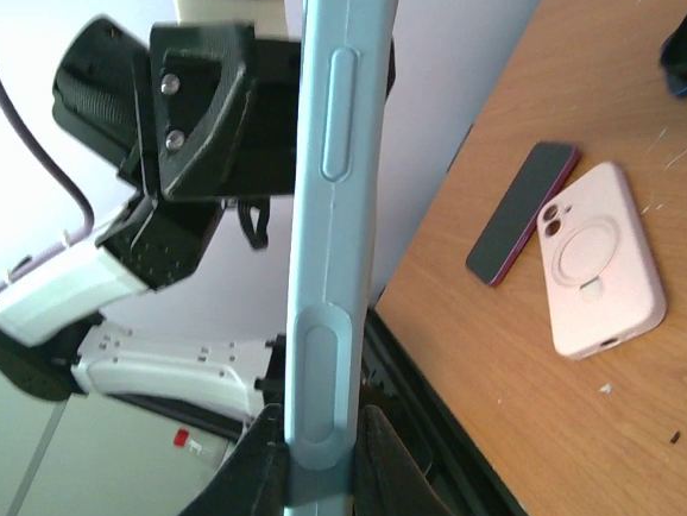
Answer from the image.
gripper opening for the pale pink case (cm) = 8
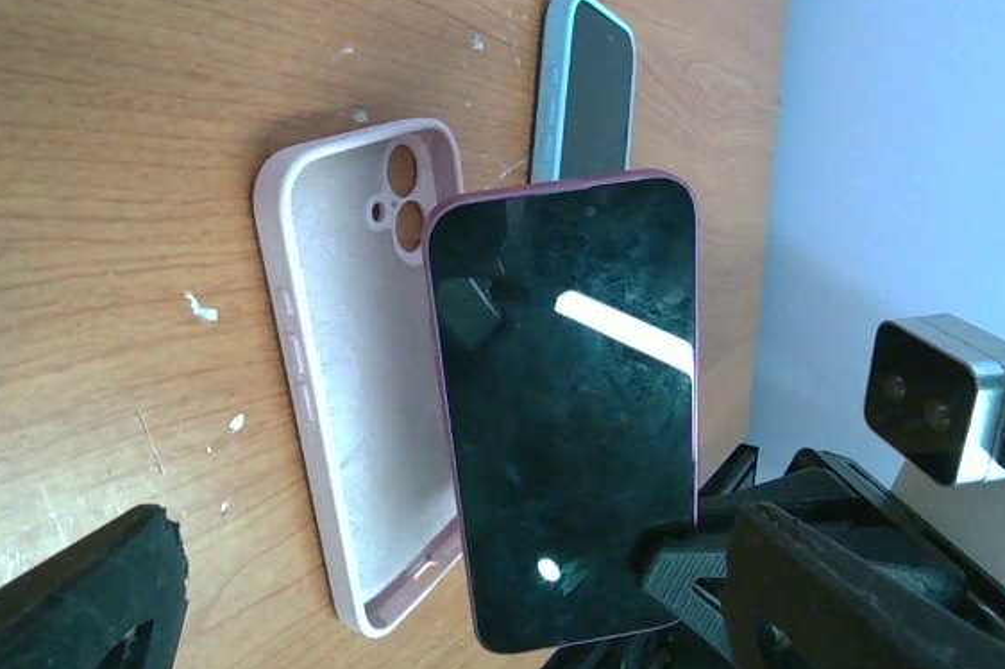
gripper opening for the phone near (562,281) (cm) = 7
